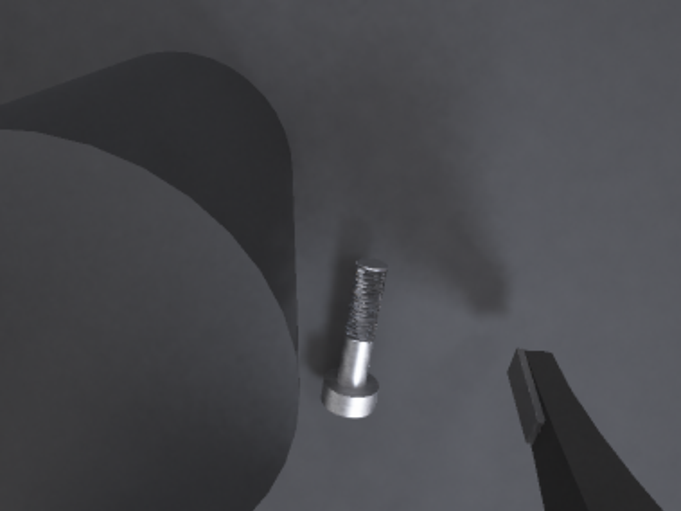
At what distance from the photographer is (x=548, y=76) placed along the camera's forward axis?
0.11 metres

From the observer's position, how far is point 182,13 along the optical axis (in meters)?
0.10

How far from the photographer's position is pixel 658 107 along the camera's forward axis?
4.56 inches

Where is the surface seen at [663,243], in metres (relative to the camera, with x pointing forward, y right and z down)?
(0.126, 0.062, -0.002)

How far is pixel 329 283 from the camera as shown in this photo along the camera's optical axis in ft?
0.40

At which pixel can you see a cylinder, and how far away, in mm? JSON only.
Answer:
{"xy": [54, 321], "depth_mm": 44}

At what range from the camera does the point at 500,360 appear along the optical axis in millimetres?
133

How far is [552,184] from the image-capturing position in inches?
4.70

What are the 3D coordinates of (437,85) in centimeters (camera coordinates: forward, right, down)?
(11.1, 1.6, -2.9)

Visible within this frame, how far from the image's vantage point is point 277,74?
10.8cm

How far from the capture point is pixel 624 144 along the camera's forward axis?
118mm

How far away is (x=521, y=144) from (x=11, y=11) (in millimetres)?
91

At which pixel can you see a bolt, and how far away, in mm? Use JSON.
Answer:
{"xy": [353, 380], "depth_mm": 122}
